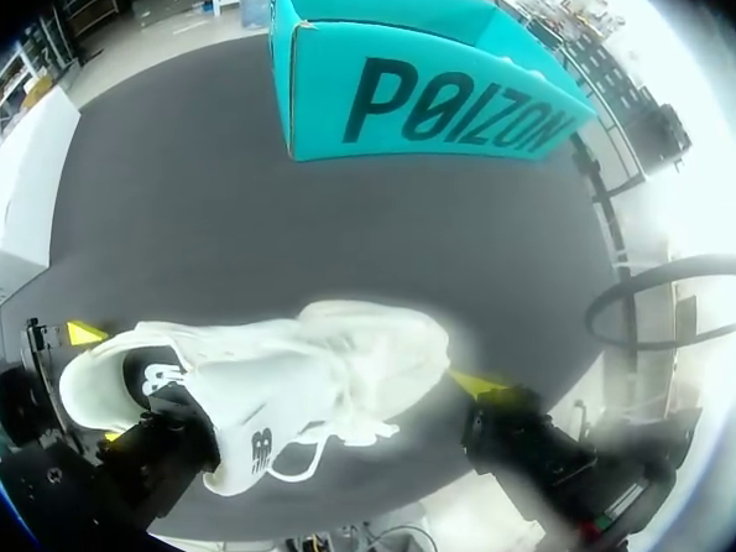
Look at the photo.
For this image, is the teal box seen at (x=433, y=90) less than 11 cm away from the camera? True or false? False
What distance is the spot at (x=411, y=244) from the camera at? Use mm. Roughly 257 mm
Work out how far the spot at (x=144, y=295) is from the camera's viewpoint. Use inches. Roughly 7.2 in
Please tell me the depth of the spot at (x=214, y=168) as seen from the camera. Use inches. Roughly 8.6 in
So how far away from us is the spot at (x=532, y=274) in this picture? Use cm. Roughly 29.8 cm
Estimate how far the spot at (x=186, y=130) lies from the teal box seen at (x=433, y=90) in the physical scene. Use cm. Roughly 27.1 cm
